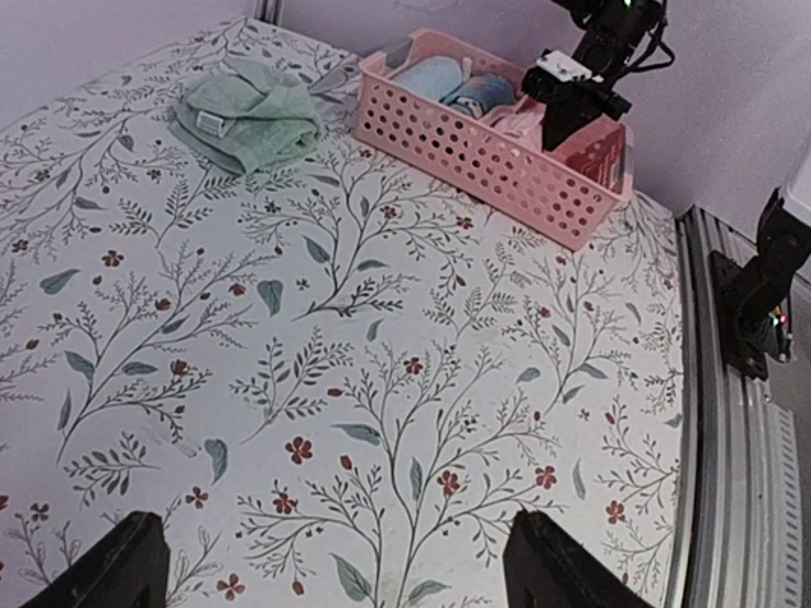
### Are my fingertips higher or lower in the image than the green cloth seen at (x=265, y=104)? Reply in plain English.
In the image, the fingertips appear lower than the green cloth seen at (x=265, y=104).

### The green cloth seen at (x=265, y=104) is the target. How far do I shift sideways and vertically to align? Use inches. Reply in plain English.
2.5 inches to the left and 1.5 inches up, roughly.

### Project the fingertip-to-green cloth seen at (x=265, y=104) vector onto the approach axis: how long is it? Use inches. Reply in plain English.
I'd say 15.7 inches.

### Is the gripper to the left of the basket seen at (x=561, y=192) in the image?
Yep

